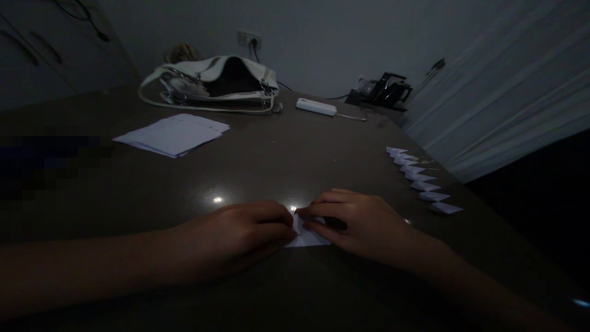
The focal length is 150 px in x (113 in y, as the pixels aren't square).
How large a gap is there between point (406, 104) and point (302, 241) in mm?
1598

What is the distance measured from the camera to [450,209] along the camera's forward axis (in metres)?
0.252

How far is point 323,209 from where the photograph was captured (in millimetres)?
160

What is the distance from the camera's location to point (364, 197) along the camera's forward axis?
15.4 centimetres

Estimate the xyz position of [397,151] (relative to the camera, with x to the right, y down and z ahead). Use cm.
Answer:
(27.8, -6.1, 41.1)

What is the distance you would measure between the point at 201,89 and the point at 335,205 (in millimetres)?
450

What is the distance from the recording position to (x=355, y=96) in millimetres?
1186

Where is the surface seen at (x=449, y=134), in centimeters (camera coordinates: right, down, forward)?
(97.7, -28.5, 95.2)

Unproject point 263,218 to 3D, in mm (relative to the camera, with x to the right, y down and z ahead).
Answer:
(-31, 62, 134)

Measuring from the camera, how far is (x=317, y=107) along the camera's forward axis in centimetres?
52.4

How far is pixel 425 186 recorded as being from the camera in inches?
11.96

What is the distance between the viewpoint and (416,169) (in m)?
0.350

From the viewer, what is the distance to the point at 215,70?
0.391m

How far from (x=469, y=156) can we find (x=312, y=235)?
3.820ft

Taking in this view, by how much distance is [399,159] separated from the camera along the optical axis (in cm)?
37.2

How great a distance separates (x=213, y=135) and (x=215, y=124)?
54mm
